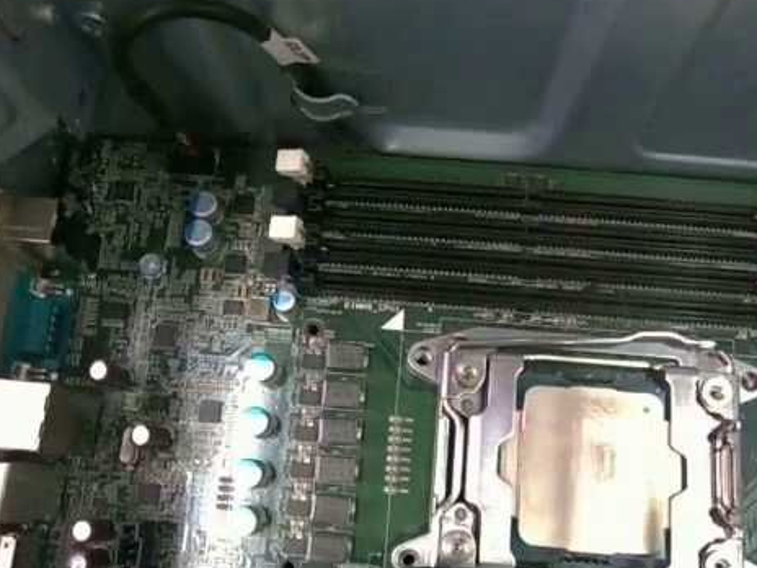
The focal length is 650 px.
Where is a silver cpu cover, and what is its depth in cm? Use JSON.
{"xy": [606, 462], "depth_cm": 17.2}
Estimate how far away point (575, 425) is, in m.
0.174
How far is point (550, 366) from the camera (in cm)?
18.2
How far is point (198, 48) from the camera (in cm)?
15.7
